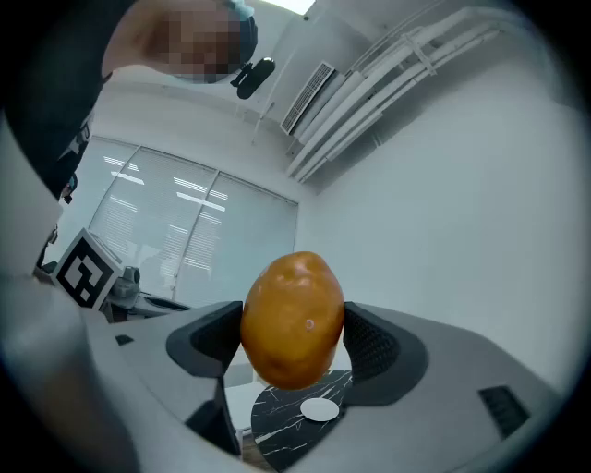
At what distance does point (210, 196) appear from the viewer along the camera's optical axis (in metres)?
1.35

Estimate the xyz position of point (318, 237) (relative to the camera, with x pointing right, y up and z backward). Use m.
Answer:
(0.290, -0.046, -1.847)

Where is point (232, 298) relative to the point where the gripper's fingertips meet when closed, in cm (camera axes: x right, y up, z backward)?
(-58.8, -54.5, -105.5)

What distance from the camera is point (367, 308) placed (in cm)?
6.8

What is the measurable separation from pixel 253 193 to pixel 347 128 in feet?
4.41

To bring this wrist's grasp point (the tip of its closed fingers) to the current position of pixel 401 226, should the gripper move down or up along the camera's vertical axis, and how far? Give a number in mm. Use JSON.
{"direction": "up", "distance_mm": 111}

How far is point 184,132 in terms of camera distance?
133.5 centimetres

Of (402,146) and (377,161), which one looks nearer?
(402,146)

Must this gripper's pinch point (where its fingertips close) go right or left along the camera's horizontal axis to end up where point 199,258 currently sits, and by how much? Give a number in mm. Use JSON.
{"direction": "left", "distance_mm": 884}

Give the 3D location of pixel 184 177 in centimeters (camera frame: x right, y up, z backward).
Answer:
(-123.5, 62.4, -123.1)

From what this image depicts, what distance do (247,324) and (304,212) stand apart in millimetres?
1986

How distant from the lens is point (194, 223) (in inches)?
46.48

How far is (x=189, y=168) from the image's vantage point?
129.0 cm

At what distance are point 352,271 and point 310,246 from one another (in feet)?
2.49

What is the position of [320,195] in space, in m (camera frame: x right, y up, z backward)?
(0.389, 0.622, -2.154)

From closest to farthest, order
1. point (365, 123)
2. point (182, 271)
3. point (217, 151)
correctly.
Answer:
1. point (182, 271)
2. point (365, 123)
3. point (217, 151)

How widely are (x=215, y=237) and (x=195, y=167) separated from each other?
2.962 feet

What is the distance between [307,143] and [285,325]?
1931mm

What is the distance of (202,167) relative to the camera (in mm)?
1382

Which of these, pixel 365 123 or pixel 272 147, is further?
pixel 272 147

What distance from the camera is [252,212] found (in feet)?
5.21

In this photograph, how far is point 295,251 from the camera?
1696 mm

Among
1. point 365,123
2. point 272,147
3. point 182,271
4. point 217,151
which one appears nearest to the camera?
point 182,271

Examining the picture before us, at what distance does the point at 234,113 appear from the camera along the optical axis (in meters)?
1.88

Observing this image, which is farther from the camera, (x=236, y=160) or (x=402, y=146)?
(x=236, y=160)

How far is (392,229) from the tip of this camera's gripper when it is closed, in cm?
114.8

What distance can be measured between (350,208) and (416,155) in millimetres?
826
